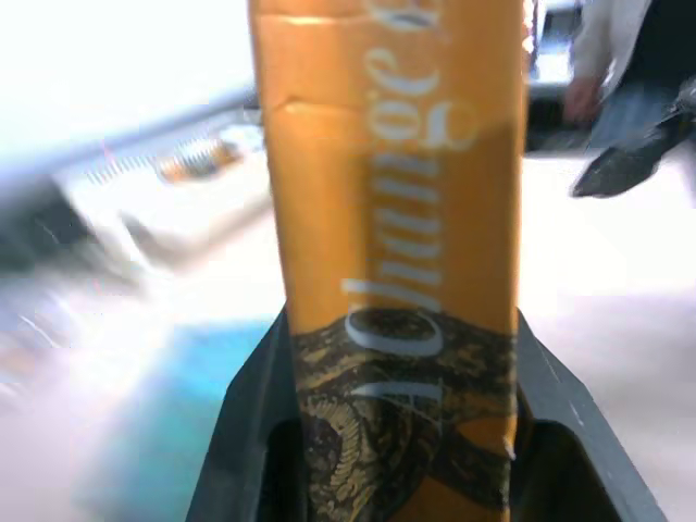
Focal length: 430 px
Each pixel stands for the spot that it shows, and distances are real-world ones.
Q: Kindly provide the distance between pixel 165,298 and pixel 438,351.
A: 47.1 centimetres
Q: Kindly provide the distance between pixel 476,469 and pixel 157,252.
A: 54.3 centimetres
Q: Kindly provide the distance between pixel 201,150 and pixel 413,450.
A: 69.7 centimetres
